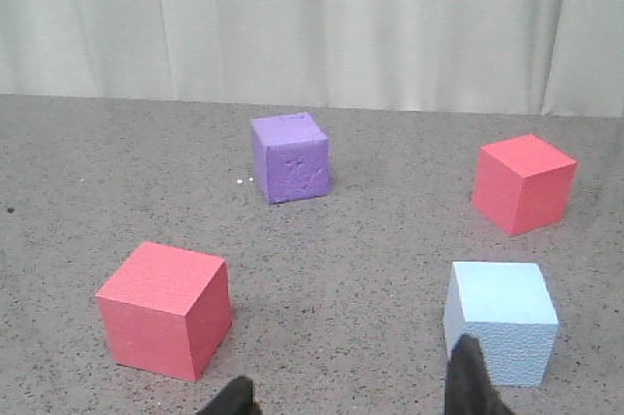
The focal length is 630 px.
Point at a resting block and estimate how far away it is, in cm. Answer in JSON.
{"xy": [524, 179], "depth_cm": 53.0}
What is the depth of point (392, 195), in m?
0.618
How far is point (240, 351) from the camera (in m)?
0.445
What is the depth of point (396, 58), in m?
0.733
